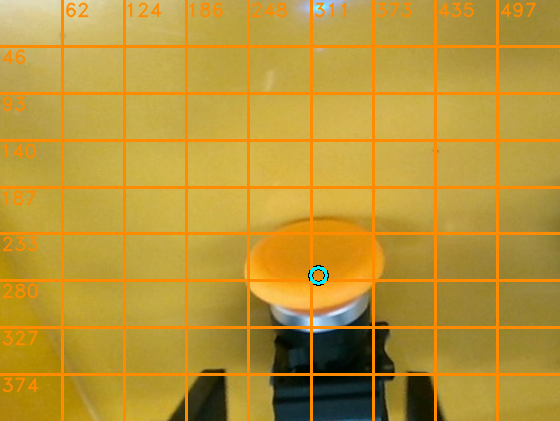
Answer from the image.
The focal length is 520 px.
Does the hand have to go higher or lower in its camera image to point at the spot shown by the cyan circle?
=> Up, toward the spot shown by the cyan circle.
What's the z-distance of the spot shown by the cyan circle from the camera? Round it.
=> The spot shown by the cyan circle sits about 14 centimeters away.
